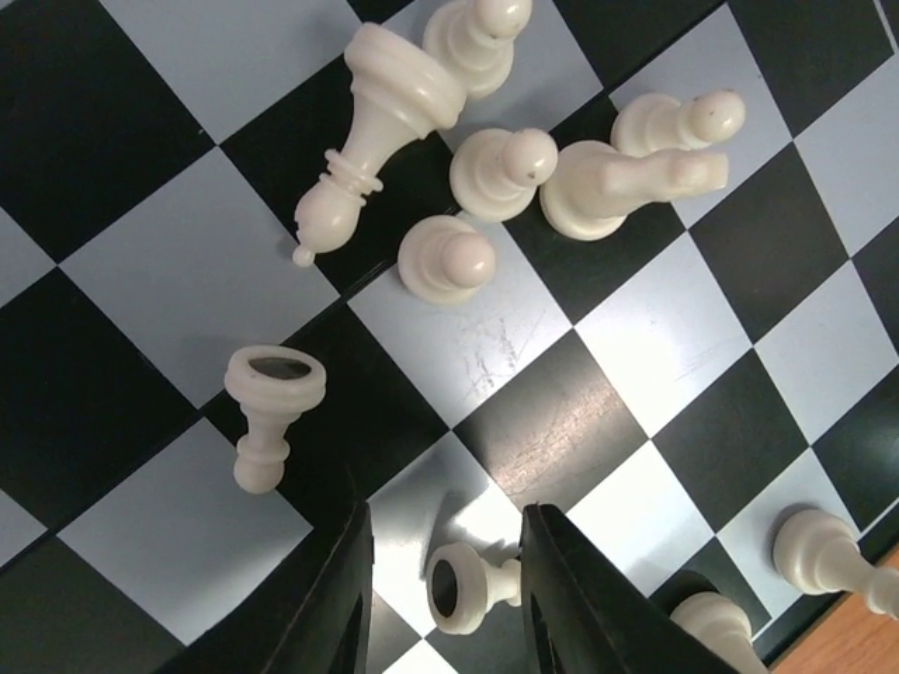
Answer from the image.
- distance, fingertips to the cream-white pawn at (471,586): 1.1 cm
